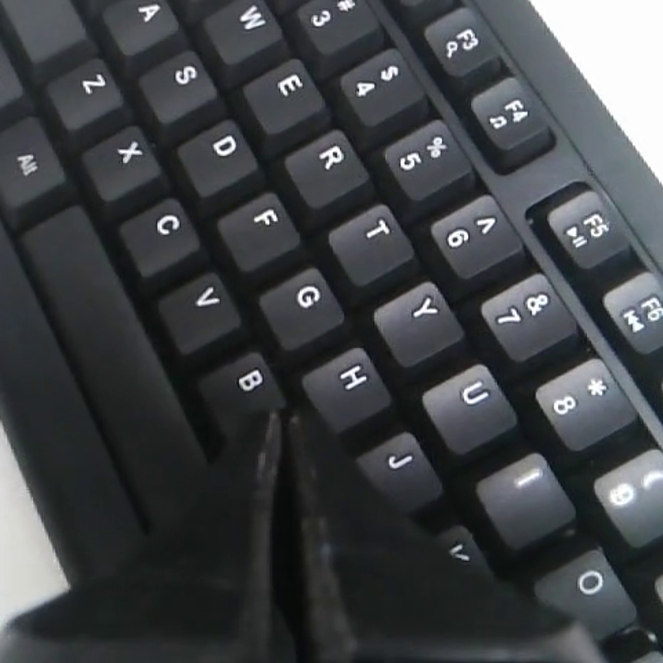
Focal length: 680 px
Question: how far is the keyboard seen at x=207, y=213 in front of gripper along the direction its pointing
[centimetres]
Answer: Around 4.4 cm forward.

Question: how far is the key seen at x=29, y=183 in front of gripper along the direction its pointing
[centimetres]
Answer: Around 5.2 cm forward.

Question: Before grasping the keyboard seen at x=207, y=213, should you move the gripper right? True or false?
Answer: false

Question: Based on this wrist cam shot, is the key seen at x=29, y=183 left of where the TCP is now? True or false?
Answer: true

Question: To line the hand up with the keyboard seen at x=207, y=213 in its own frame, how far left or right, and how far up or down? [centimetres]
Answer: It's 1.5 cm left and 4.0 cm up in the gripper's frame.

